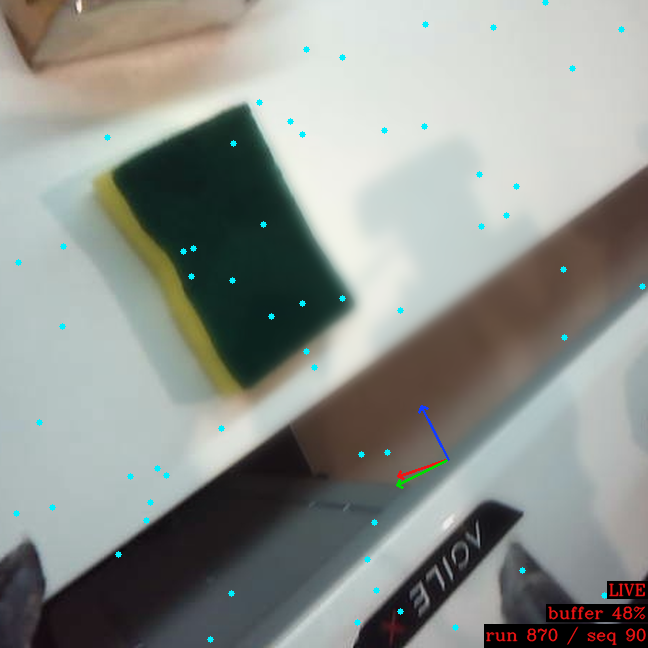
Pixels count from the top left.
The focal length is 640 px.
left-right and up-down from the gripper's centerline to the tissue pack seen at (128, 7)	left by 3 inches and up by 2 inches
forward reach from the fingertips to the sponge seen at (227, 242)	7 inches
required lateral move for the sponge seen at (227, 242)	left
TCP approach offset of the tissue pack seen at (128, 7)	8 inches
